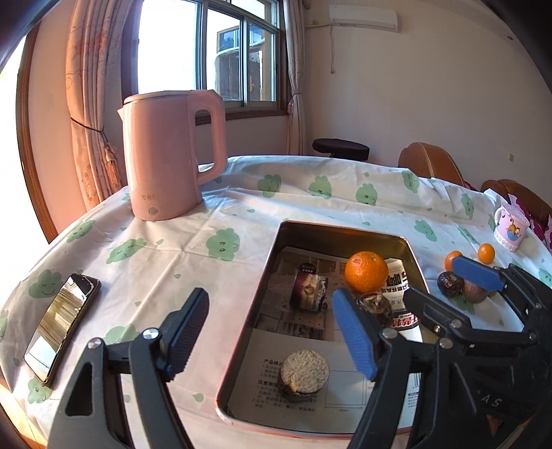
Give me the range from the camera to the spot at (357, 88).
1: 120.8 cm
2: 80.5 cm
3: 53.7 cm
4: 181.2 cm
4: 181.2 cm
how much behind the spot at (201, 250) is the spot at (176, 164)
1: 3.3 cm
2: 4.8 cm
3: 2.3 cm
2: 4.8 cm
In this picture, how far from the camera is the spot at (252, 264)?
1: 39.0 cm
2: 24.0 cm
2: 24.0 cm
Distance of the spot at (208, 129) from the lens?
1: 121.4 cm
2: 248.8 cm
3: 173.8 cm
1: 121.4 cm
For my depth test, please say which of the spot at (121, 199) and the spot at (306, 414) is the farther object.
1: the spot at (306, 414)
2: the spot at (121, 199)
2: the spot at (121, 199)
